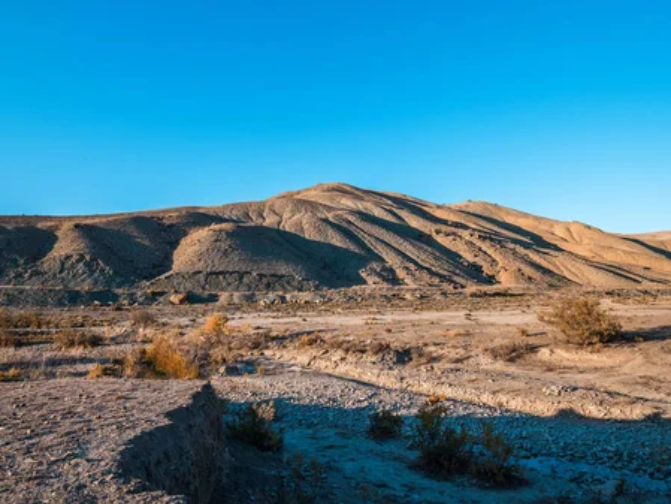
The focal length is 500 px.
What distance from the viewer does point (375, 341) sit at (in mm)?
21665

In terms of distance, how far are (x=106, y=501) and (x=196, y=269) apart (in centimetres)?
6023

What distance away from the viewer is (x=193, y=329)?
29759 mm

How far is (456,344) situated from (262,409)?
12.8 m

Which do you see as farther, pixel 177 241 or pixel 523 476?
pixel 177 241

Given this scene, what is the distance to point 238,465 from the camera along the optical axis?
7.20 metres

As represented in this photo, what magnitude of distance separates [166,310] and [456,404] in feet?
122

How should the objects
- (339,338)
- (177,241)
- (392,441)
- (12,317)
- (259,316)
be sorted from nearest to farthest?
(392,441), (339,338), (12,317), (259,316), (177,241)

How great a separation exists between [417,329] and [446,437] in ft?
58.6

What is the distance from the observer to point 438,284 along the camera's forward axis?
68.2 metres

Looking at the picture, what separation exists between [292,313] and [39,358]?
24.0 metres

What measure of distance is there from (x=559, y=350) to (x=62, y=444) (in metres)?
17.3

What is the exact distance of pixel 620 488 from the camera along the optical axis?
7.94 metres

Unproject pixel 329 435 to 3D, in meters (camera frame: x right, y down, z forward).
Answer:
(-0.13, 3.92, 10.69)

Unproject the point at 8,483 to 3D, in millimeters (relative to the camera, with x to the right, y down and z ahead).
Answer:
(-2612, 1850, 3962)

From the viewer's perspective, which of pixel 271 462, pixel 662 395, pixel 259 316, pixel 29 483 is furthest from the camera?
pixel 259 316

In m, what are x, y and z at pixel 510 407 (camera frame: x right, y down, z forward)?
(4.51, 4.01, 12.99)

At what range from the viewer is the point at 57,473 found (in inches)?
166

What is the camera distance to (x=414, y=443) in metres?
9.77

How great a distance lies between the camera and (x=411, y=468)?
8.81m

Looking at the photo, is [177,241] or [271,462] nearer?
[271,462]

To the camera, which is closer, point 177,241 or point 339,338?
point 339,338

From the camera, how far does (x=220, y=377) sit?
16276 millimetres
